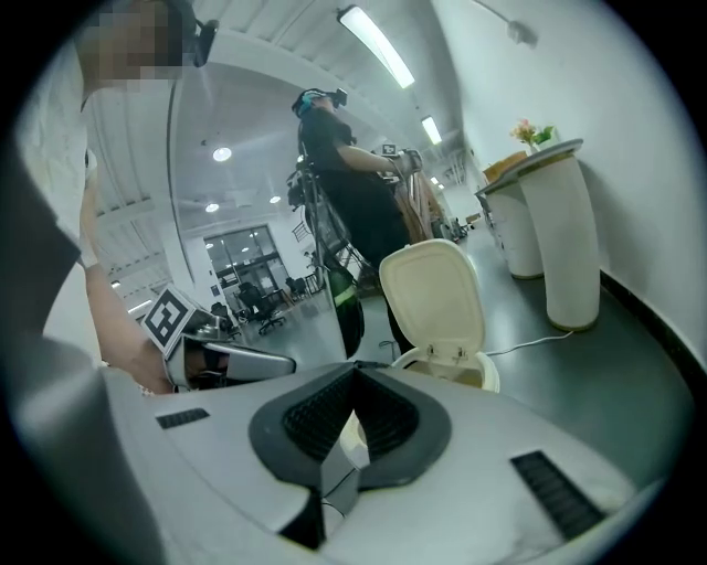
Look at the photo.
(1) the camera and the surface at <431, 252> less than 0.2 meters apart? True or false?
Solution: False.
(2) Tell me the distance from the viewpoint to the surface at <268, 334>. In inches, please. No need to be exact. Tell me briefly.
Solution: The depth of the surface at <268, 334> is 138 inches.
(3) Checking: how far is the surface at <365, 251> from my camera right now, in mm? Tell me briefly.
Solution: Measured from the camera, the surface at <365, 251> is 599 millimeters away.
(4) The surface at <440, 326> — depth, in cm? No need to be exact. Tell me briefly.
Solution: The depth of the surface at <440, 326> is 33 centimeters.
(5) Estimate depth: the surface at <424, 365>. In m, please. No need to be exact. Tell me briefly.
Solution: The distance from the camera to the surface at <424, 365> is 0.36 meters.
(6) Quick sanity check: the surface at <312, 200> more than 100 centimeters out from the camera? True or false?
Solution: False.
